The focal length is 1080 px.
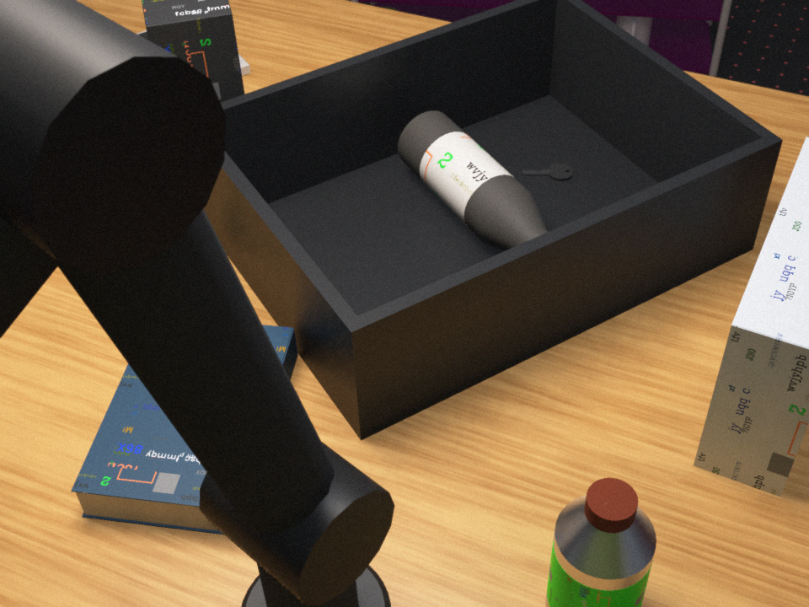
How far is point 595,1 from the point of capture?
2.405 metres

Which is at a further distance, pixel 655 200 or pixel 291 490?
pixel 655 200

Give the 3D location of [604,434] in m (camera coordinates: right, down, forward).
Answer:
(0.152, 0.099, 0.819)

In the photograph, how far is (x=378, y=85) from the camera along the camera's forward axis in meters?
1.000

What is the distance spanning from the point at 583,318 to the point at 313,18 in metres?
0.568

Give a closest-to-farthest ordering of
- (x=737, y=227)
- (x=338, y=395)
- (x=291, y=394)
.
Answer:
(x=291, y=394), (x=338, y=395), (x=737, y=227)

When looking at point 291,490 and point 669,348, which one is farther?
point 669,348

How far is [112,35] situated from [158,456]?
0.494 metres

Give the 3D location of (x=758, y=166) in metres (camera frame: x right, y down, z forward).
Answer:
(0.289, -0.112, 0.880)

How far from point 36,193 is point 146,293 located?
0.084m

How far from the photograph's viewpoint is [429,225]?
989mm

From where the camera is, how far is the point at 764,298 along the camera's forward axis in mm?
704

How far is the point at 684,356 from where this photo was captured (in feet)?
2.862

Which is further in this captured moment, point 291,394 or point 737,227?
point 737,227

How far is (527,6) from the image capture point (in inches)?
40.84

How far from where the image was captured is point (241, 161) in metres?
0.970

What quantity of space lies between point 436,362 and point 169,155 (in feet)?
1.594

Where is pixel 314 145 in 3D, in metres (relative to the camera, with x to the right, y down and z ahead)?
(-0.084, -0.147, 1.003)

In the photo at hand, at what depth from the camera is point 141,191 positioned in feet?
1.122

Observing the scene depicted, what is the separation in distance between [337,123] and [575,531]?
0.497 m

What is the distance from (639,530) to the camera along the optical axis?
0.639 meters

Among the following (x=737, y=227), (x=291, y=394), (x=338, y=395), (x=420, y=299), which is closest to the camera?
(x=291, y=394)

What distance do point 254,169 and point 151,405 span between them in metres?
0.269
